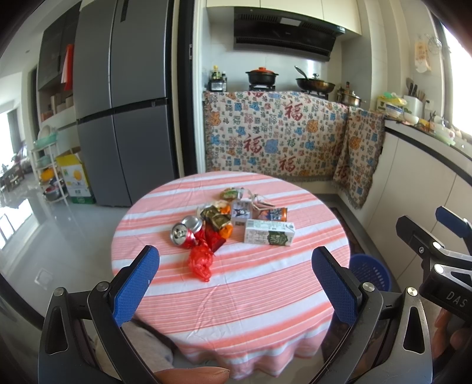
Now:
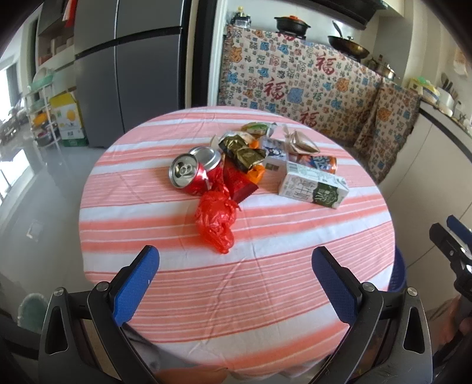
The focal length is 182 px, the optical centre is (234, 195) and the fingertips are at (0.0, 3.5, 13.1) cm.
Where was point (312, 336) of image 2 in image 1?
[265, 329]
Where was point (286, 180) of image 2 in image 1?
[246, 233]
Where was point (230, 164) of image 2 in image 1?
[209, 226]
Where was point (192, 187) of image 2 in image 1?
[186, 244]
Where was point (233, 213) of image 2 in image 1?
[210, 258]
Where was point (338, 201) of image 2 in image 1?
[288, 240]
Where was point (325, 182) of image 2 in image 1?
[274, 230]
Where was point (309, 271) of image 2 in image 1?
[263, 290]
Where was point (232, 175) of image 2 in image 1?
[210, 234]
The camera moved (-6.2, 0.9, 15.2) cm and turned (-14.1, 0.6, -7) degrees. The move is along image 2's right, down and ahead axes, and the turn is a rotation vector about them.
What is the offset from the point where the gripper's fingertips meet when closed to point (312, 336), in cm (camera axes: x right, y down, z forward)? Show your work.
In image 1: (265, 329)
Lens distortion: too large to triangulate
Estimated depth ≈ 14.2 cm
Right of the camera ≈ 8.7 cm
Down from the camera ≈ 15.6 cm
Offset = (right, down, depth) − fingertips = (8.7, 15.6, 14.2) − (0.0, 3.5, 13.1) = (8.7, 12.1, 1.1) cm
If I closed now, would that point be between the fingertips? no
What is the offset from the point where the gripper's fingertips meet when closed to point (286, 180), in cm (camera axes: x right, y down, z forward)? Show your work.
In image 1: (246, 233)
Lens distortion: small
With the camera's turn undone = (246, 233) rotated by (14.1, -0.6, 7) degrees = (242, 189)
Shift in x = 242 − 286 = -44 px
Pixels from centre = 242 − 234 = 8 px
Depth = (focal length × move right − pixels from centre × move ahead) ÷ shift = (182 × (-6.2) − 8 × 15.2) ÷ (-44) = (-1128.4 − 121.6) ÷ (-44) = -1250 ÷ (-44) = 28.4 cm
Right of the camera ≈ 8.4 cm
Down from the camera ≈ -2.3 cm
Offset = (right, down, depth) − fingertips = (8.4, -2.3, 28.4) − (0.0, 3.5, 13.1) = (8.4, -5.8, 15.3) cm
If I closed now, would that point be between the fingertips? no
